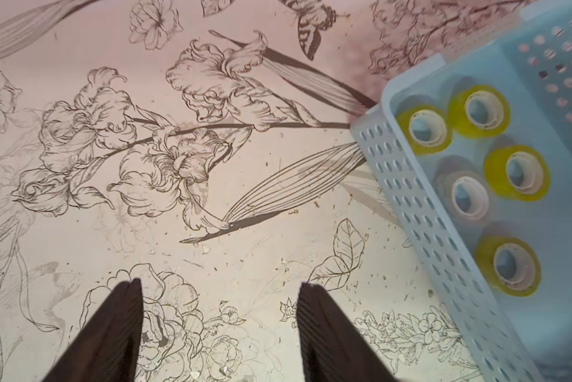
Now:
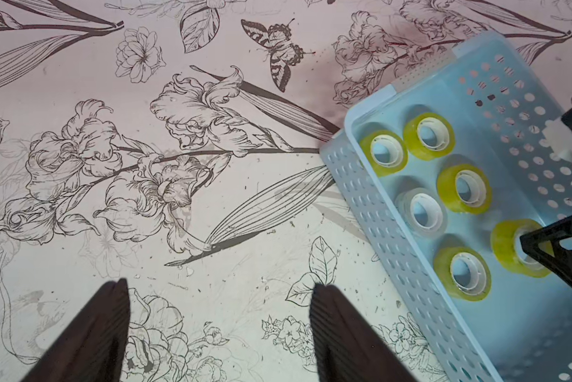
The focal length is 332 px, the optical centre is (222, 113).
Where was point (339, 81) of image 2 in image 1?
[376, 49]
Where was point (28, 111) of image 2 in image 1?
[40, 79]
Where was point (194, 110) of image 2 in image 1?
[213, 80]
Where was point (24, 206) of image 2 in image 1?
[39, 177]
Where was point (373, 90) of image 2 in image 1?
[416, 59]
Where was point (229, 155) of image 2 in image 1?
[250, 129]
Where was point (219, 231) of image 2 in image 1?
[238, 209]
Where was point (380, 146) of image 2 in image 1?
[420, 122]
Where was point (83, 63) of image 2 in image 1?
[95, 27]
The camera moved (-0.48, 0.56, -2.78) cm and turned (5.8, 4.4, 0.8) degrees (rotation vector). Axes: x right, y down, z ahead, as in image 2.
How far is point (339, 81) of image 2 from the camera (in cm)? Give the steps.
In image 1: (376, 49)
Lens distortion: small
Corrected for the turn = (376, 49) rotated by (-5.8, -4.4, -0.8) degrees = (343, 83)
Parallax in x = 343 − 339 = 4 px, too small to triangulate
Depth ≈ 39.5 cm
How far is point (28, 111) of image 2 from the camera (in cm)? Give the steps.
In image 1: (40, 79)
Lens distortion: small
Corrected for the turn = (40, 79) rotated by (-5.8, -4.4, -0.8) degrees = (6, 115)
Parallax in x = 6 − 28 = -22 px
Pixels from centre = 6 − 222 = -216 px
Depth = (focal length × move right − pixels from centre × move ahead) / parallax = (332 × (-0.48) − (-216) × (-2.78)) / (-22) = (-159.36 − 600.48) / (-22) = -759.84 / (-22) = 34.5 cm
